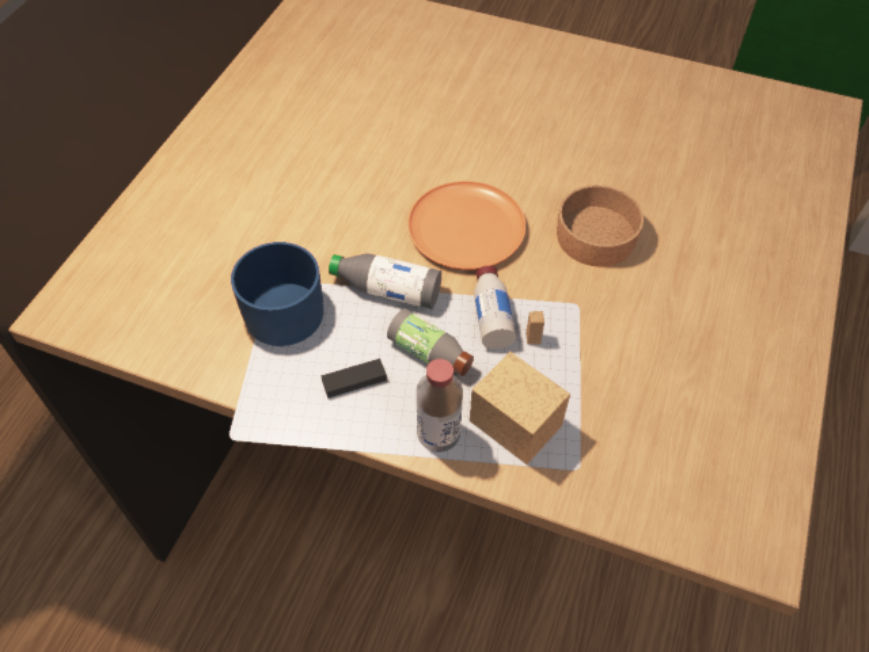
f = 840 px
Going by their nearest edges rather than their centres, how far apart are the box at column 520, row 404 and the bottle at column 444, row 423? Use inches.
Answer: 0.6 inches
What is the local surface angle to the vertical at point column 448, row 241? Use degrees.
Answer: 90°
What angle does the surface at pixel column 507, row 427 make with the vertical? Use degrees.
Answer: 0°
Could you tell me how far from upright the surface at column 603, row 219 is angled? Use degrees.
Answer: 90°
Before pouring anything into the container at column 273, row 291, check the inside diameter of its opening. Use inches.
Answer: 4.2 inches
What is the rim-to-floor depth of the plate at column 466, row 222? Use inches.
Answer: 0.5 inches
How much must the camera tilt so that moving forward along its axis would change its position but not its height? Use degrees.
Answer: 54°
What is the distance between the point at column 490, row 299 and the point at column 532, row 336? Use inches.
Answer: 2.9 inches
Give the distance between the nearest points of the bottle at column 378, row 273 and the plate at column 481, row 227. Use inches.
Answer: 1.2 inches
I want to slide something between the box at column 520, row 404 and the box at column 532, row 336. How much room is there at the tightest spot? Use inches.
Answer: 2.8 inches
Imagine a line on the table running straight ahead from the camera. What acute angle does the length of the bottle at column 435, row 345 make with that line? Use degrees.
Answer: 55°
